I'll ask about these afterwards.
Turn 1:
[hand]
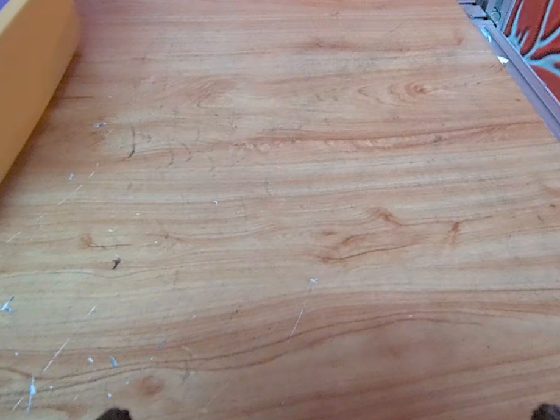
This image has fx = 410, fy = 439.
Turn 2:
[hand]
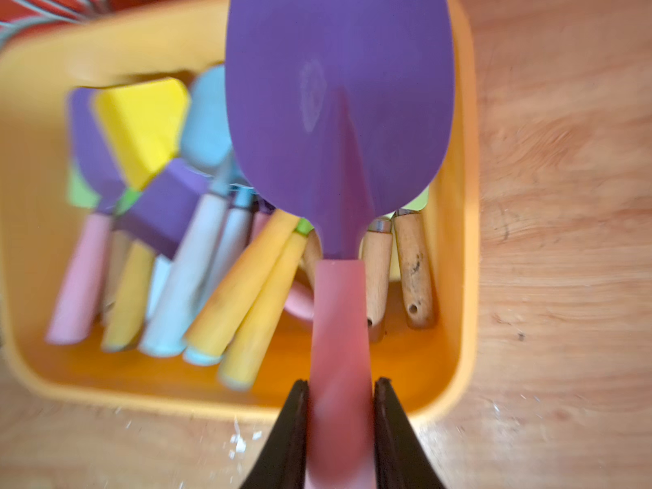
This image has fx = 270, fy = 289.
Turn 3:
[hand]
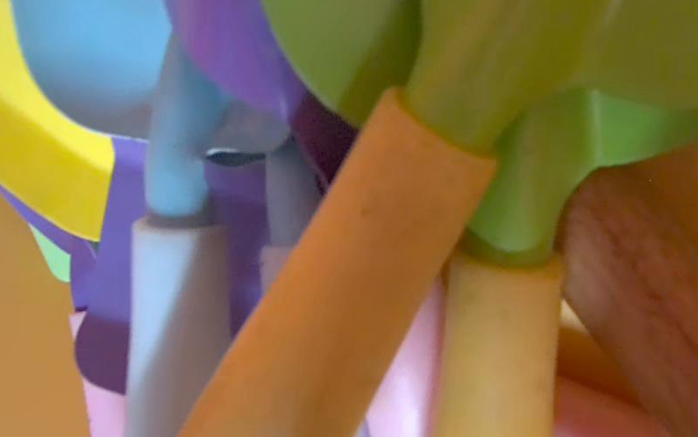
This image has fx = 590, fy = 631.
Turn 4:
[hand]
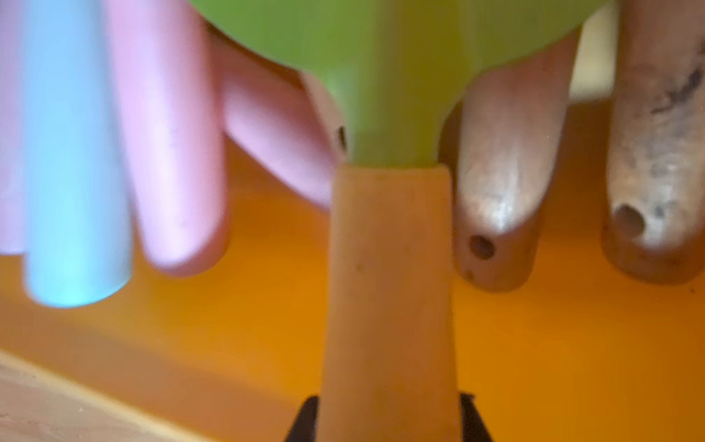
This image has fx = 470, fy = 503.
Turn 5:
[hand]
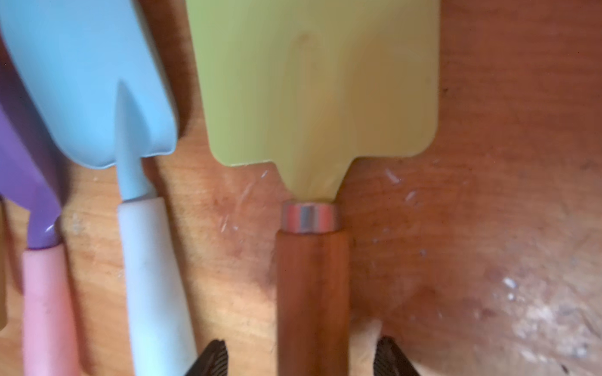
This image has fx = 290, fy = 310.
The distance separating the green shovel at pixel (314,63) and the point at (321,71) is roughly 0.3 cm.
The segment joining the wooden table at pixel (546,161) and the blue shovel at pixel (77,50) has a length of 15.4 cm.
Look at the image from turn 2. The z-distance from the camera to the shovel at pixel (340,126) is 9.7 cm.
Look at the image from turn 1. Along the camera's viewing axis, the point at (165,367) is 18.7 cm out.
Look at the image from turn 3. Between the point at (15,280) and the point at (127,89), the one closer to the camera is the point at (127,89).
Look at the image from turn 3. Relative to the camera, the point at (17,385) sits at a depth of 25.2 cm.
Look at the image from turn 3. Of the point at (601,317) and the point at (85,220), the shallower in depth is the point at (601,317).
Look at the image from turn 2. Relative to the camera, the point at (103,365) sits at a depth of 23.9 cm.
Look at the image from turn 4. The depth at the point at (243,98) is 12.7 cm.
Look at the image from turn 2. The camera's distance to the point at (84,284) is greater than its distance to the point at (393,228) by 4.0 cm.
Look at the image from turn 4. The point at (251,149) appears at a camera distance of 13.5 cm.
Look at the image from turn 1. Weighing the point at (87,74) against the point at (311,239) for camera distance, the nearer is the point at (311,239).
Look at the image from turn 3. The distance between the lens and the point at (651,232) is 8.2 cm.
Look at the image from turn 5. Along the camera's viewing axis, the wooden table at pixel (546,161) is 7.0 cm out.
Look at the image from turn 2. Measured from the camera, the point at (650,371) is 18.7 cm away.
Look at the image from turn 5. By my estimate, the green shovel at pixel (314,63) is 8.7 cm from the camera.
